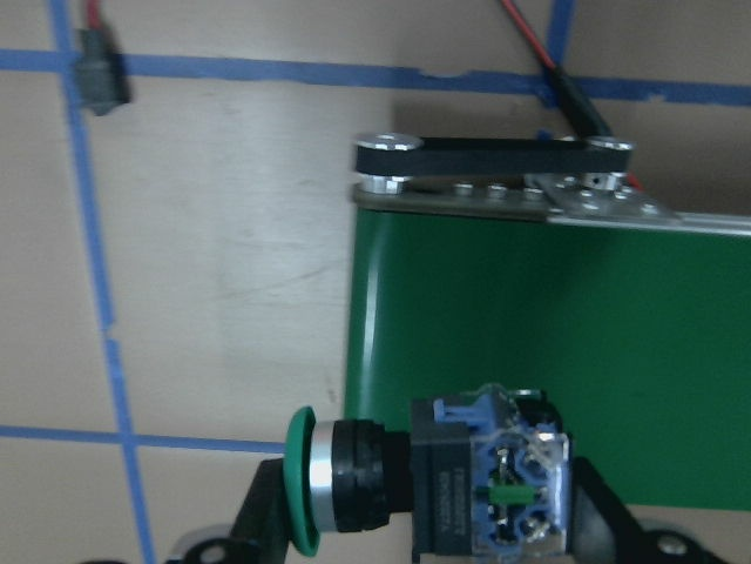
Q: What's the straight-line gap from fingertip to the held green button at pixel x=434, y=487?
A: approx. 1.2 inches
